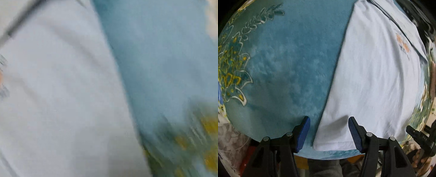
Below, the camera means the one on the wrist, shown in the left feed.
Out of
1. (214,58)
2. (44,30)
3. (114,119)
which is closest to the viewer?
(214,58)

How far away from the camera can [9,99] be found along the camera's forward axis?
0.195 m

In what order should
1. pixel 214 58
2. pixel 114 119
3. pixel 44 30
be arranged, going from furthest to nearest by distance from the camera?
1. pixel 44 30
2. pixel 114 119
3. pixel 214 58

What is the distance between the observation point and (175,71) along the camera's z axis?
0.136 meters

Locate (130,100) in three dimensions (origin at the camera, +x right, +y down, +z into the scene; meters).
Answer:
(0.017, 0.009, 0.146)

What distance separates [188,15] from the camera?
0.137m

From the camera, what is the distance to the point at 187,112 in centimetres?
12.9

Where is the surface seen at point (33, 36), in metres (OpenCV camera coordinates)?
(-0.083, -0.061, 0.189)

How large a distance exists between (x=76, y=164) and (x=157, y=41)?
12.9 cm

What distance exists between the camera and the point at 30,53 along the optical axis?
189 mm

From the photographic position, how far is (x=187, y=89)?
13.1cm

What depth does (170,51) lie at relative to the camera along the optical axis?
139mm

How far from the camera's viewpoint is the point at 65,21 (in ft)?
0.575

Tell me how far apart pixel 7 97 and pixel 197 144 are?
0.203 meters

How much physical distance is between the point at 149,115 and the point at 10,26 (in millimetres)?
203

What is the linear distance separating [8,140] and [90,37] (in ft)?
0.477

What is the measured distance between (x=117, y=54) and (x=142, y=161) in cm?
9.0

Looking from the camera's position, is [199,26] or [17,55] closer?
[199,26]

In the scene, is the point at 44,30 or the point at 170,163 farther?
the point at 44,30

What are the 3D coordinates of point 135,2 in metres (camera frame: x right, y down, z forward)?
(0.020, -0.078, 0.153)

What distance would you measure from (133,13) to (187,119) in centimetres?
10.0

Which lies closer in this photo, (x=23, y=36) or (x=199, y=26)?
(x=199, y=26)

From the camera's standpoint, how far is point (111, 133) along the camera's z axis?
152 millimetres
